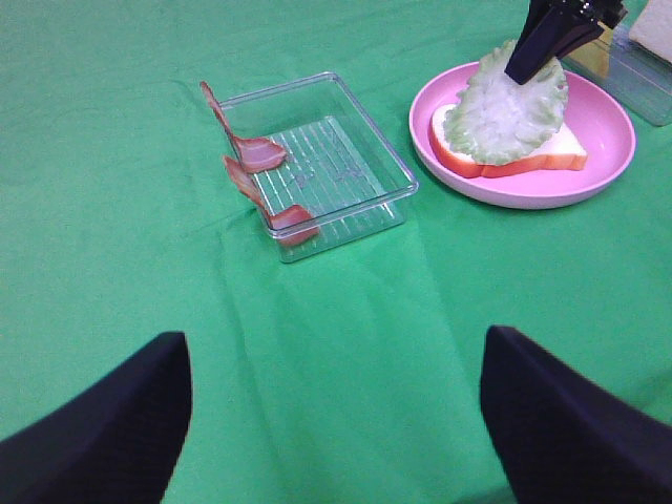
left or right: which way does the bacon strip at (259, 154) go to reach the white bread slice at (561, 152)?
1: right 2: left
1
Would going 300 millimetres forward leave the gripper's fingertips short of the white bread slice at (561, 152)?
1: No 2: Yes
2
